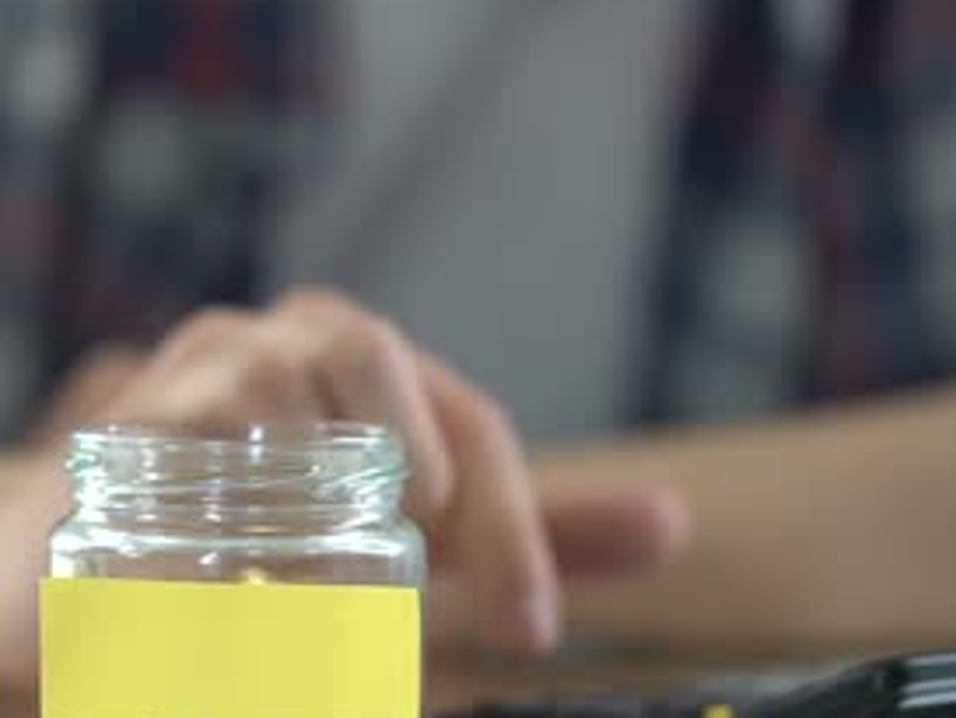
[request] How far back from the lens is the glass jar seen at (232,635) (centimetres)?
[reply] Somewhere near 70.4 centimetres.
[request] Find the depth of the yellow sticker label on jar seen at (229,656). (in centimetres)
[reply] It's roughly 70.2 centimetres from the lens.
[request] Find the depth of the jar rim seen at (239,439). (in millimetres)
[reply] The depth is 733 millimetres.
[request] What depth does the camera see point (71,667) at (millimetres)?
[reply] Somewhere near 711 millimetres.
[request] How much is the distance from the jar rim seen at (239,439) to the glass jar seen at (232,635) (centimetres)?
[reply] They're about 4.7 centimetres apart.
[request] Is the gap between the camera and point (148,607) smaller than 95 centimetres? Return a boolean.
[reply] true
